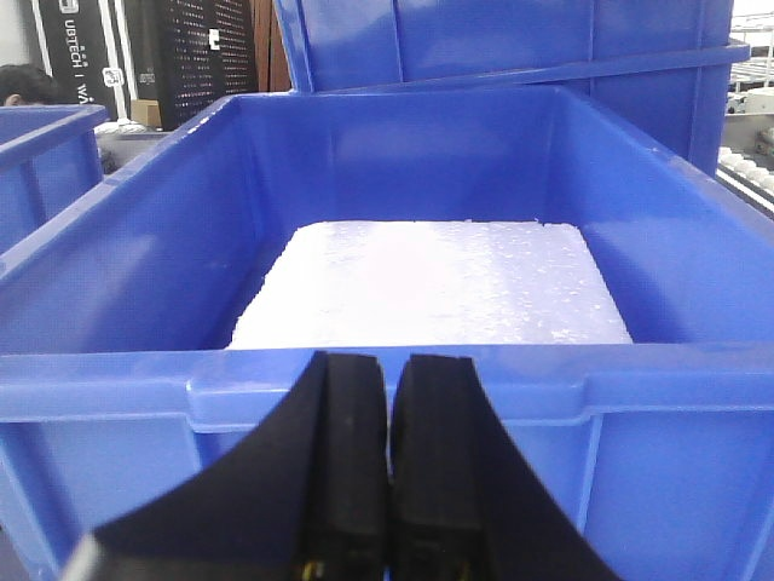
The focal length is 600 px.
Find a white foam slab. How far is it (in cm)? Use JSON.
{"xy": [429, 285], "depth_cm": 42.0}
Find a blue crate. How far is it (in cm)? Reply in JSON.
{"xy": [532, 379], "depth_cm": 17.6}
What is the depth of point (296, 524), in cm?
6.4
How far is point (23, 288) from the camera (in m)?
0.258
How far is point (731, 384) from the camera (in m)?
0.179
